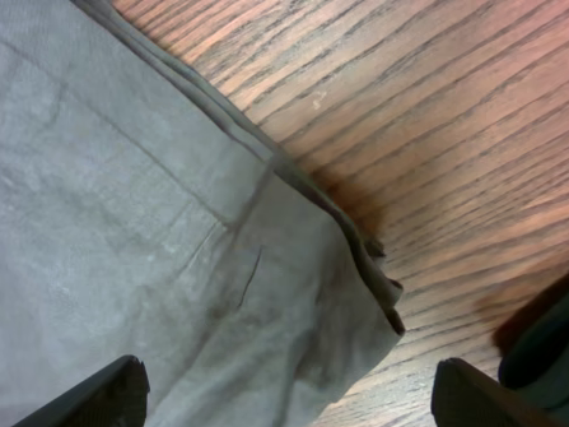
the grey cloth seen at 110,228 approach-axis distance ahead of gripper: 4.2 in
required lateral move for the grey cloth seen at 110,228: left
